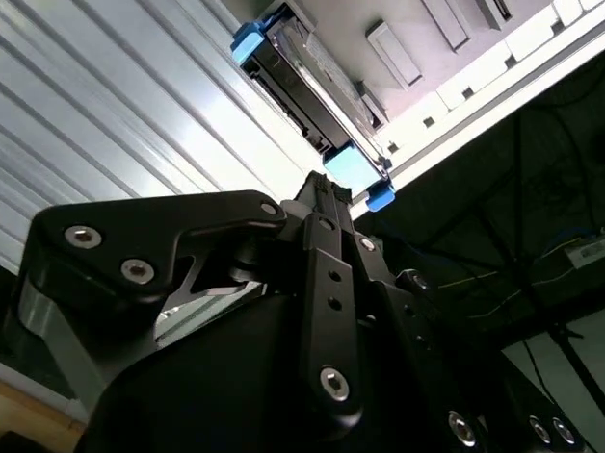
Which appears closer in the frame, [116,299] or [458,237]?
[116,299]

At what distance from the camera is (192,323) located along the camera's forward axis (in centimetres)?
51.5

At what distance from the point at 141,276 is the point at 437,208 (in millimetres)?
1341

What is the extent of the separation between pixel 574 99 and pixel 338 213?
4.298ft

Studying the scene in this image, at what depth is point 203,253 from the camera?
95 mm

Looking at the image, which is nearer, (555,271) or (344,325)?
(344,325)

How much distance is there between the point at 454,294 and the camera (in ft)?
4.988

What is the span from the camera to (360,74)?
0.322m

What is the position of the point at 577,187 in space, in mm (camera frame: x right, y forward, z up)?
(918, 1258, 132)

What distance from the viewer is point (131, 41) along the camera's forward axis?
324 mm

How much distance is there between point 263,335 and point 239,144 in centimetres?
31.7

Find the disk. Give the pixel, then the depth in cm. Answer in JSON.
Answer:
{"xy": [302, 85], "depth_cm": 18.9}

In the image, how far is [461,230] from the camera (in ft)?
4.416

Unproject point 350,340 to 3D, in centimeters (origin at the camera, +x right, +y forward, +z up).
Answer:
(0.9, 7.6, -2.3)

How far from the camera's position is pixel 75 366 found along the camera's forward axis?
67mm

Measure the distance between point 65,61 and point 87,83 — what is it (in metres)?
0.024

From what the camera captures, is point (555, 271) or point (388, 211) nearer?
point (388, 211)

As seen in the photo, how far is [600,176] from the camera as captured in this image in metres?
1.236
